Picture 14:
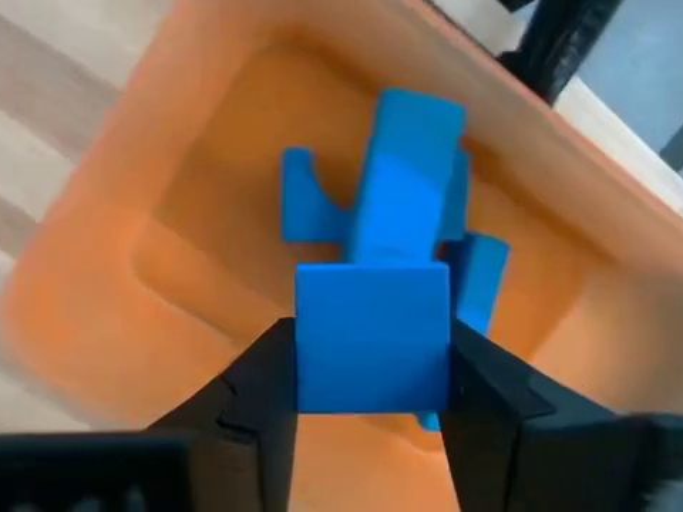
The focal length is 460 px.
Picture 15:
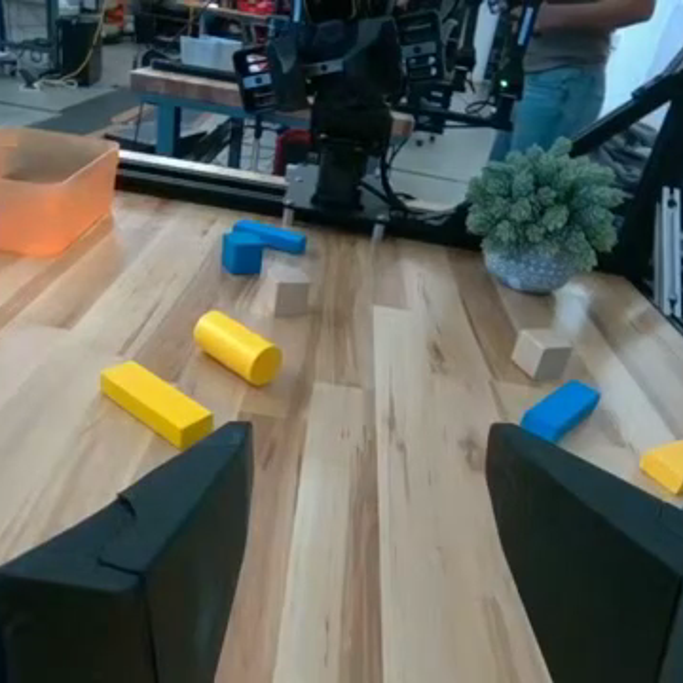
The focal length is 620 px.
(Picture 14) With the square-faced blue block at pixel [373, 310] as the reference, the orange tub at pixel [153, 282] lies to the left in the picture.
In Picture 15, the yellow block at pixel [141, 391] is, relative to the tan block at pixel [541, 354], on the left.
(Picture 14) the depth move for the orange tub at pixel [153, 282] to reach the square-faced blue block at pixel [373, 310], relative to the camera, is closer
